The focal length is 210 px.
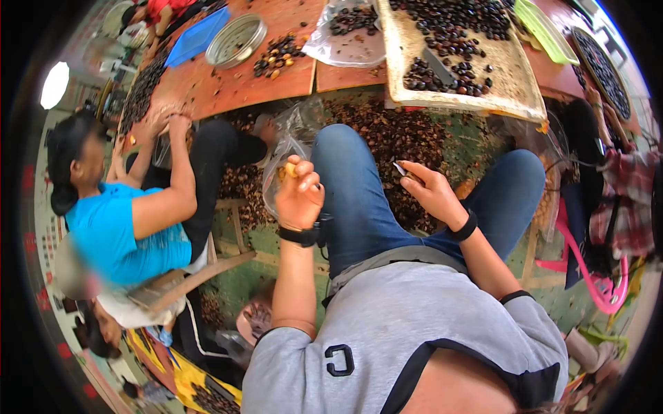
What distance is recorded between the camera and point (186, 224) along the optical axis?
0.526 m

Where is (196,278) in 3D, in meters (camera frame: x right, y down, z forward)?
(-0.550, 0.254, 0.611)

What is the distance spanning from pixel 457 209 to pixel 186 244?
2.449 ft

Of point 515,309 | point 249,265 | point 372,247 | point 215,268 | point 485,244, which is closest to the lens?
point 515,309

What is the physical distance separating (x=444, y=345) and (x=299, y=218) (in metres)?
0.302

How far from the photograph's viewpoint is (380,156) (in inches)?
30.67

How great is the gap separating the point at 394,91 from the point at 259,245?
0.873 meters

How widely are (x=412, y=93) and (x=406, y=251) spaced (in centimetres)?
34.0

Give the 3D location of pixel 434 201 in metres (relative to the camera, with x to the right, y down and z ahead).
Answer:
(0.144, -0.013, 0.324)

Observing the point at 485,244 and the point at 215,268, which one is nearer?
the point at 485,244

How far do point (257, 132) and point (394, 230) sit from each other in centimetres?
74.3

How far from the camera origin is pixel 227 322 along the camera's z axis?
1.038m

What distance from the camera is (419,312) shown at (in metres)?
0.219

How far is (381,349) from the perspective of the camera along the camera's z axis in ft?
0.614

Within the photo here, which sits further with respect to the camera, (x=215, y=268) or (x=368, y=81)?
(x=215, y=268)

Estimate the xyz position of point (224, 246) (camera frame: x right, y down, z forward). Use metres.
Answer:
(-0.651, 0.204, 1.002)

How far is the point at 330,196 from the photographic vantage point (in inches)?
17.36

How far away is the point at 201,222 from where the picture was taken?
553 mm

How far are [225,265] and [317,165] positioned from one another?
0.610 m

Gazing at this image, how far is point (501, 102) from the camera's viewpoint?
374mm

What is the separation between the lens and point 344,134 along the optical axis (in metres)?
0.442

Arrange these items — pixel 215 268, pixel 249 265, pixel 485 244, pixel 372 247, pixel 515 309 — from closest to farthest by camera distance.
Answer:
pixel 515 309 < pixel 485 244 < pixel 372 247 < pixel 215 268 < pixel 249 265

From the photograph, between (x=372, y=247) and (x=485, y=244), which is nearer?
(x=485, y=244)
